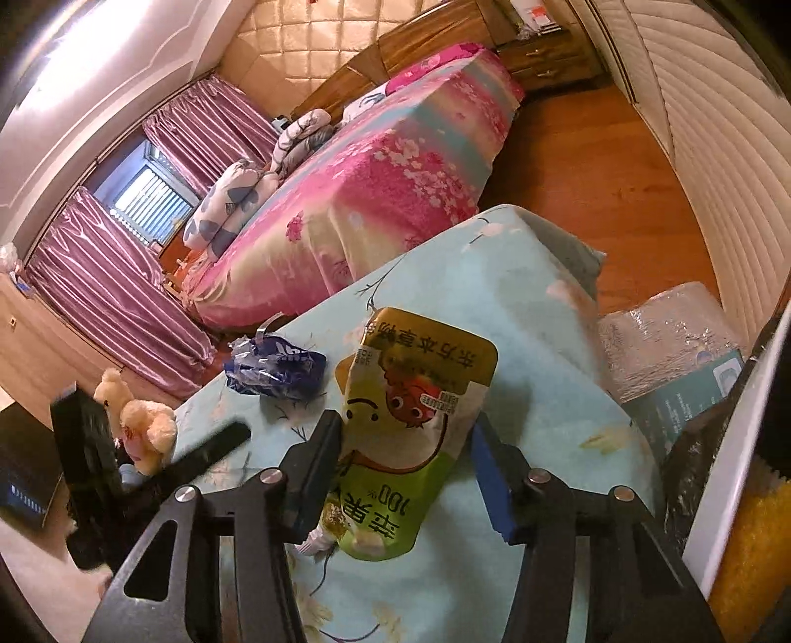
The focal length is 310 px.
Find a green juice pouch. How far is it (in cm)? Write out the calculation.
Position in the image: (418, 380)
Opposite edges: (342, 417), (454, 462)
Size in the image = sqrt((454 - 342)**2 + (462 - 417)**2) = 121 px
Physical size ~ 4.5 cm
Depth = focal length * physical size / size in the image = 310 * 4.5 / 121 = 11.5 cm
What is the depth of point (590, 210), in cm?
73.9
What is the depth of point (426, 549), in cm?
10.3
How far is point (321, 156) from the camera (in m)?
1.030
